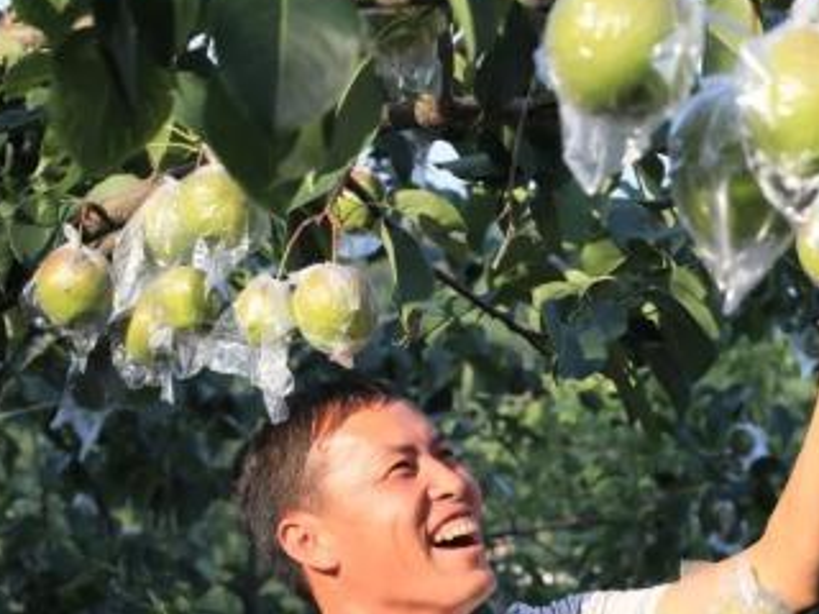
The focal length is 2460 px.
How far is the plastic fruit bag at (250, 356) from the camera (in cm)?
225.2
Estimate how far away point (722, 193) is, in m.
1.397
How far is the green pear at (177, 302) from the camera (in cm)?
223.0
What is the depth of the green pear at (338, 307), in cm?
217.0
